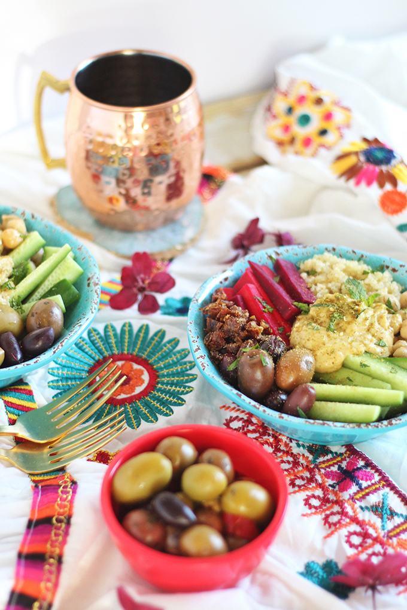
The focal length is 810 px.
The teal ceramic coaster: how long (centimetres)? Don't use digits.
Ten centimetres
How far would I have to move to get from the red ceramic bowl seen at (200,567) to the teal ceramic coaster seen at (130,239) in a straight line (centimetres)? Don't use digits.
Twenty-nine centimetres
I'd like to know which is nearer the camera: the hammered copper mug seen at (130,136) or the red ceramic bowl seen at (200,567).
The red ceramic bowl
